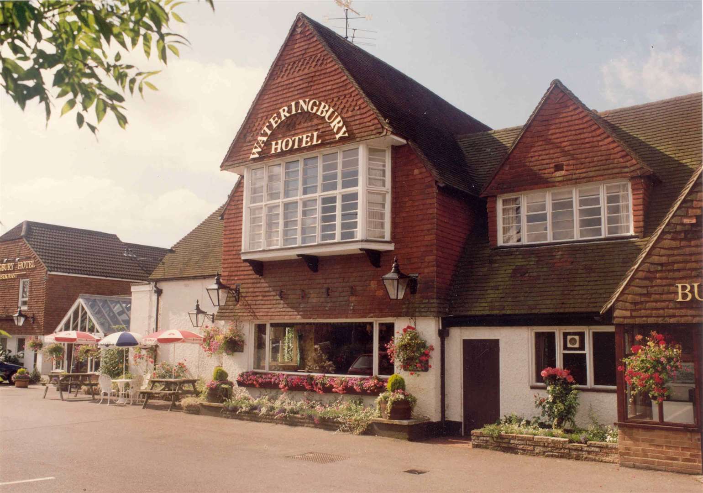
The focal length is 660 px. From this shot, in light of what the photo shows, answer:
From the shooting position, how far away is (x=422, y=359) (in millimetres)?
14672

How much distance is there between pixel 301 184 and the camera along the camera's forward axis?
57.0ft

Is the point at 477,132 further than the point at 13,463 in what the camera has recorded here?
Yes

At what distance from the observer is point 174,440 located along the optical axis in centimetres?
1354

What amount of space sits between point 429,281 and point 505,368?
2.57m

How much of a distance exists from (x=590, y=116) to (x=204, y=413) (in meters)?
12.5

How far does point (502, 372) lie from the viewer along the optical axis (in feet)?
46.5

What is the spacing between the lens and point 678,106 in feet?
55.7

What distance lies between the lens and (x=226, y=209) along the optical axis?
19562 mm

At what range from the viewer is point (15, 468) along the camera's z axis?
10.3 metres

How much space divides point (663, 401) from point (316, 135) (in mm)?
10310

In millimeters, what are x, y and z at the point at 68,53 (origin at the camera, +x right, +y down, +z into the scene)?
(-2060, -1406, 4793)

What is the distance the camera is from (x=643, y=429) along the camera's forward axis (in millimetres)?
10711

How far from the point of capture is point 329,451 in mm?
12367

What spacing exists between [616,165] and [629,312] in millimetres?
4802

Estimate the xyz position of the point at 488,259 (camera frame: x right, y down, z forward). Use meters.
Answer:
(3.29, 0.30, 15.88)

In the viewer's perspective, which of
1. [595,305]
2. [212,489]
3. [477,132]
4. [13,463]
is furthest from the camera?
[477,132]

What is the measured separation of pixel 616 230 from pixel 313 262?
288 inches

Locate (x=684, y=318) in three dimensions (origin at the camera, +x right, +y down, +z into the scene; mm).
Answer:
(5242, 1137, 10359)

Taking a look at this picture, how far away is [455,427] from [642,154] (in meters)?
7.91

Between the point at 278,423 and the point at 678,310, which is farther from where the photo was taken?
the point at 278,423

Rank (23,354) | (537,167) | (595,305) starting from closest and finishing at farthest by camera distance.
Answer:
(595,305)
(537,167)
(23,354)
